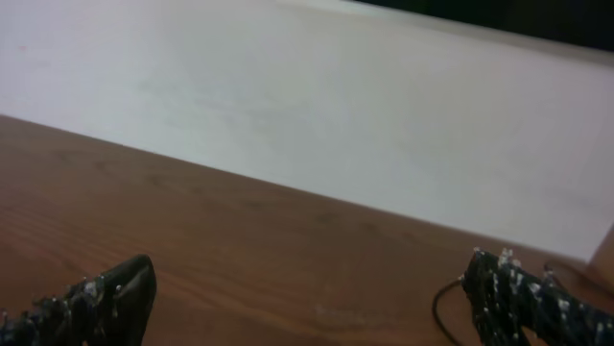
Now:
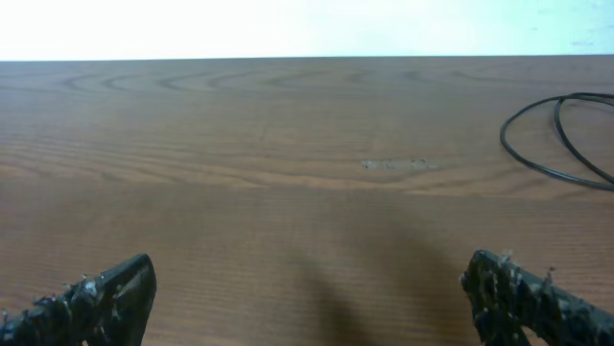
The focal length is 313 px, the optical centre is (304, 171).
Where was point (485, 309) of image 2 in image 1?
on the gripper
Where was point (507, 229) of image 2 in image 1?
out of view
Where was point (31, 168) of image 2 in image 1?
out of view
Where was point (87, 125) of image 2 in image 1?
[67, 203]
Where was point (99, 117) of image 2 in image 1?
[81, 198]
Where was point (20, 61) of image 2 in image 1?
[22, 119]
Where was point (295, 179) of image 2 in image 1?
[249, 309]
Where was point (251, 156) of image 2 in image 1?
[215, 275]
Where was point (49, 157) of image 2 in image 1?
[16, 229]
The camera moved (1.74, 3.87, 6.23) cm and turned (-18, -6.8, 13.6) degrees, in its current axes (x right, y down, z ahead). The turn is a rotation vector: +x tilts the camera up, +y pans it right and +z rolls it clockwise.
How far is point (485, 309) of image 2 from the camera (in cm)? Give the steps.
Match in image 1: it moves with the camera, so can't triangulate
Depth by eye ≈ 8.1 cm
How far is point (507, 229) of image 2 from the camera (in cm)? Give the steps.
Match in image 1: out of view, so can't triangulate
Depth by eye ≈ 27.7 cm
